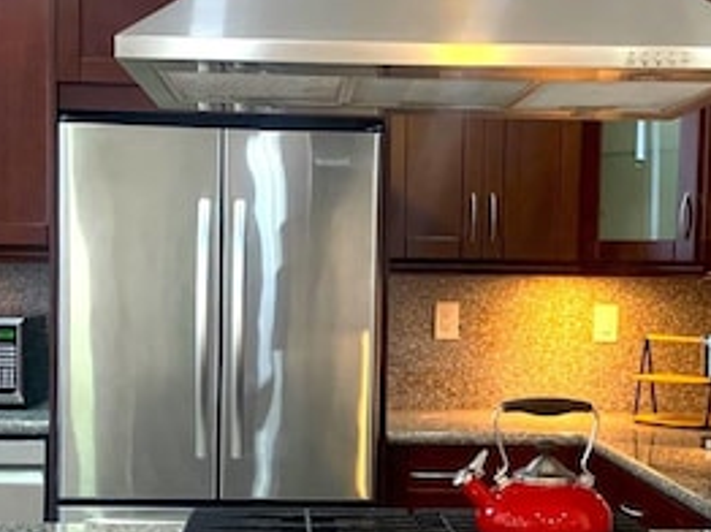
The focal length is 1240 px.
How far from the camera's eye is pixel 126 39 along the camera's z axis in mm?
1825

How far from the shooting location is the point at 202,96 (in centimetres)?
226

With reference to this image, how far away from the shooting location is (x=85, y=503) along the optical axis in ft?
10.6

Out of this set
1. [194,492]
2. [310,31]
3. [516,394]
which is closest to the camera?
[310,31]

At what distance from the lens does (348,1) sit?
189 centimetres

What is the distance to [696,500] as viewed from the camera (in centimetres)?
248

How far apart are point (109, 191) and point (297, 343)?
2.04 ft

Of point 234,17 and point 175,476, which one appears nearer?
point 234,17

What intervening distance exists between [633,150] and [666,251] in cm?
32

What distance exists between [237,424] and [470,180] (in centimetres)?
101

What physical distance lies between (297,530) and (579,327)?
7.17 ft

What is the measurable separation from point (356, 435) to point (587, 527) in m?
1.63

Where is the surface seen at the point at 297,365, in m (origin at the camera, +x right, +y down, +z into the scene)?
(-0.15, 0.26, 3.26)

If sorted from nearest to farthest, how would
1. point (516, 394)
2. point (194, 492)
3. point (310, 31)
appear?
point (310, 31)
point (194, 492)
point (516, 394)

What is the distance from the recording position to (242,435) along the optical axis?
325cm

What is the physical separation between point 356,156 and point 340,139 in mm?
60

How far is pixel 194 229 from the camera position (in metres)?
3.24

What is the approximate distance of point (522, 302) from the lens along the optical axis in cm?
396

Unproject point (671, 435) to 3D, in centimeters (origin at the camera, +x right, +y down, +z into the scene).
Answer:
(87, 47, 338)

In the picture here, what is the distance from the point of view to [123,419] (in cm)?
325

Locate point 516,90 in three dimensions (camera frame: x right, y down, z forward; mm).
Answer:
(281, -301, 2186)

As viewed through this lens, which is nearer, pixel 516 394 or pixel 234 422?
pixel 234 422

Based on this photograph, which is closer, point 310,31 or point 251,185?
point 310,31
